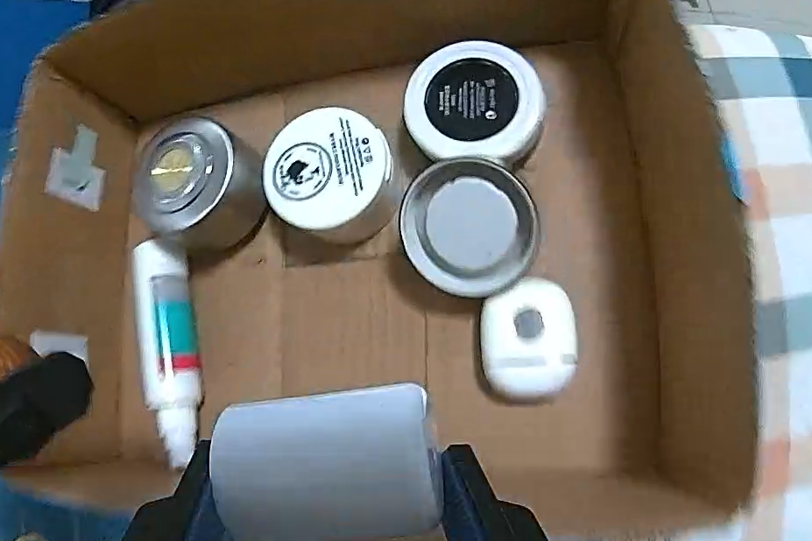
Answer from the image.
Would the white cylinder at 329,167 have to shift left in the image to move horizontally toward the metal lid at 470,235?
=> no
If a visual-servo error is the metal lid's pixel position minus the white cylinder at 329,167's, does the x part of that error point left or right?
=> right
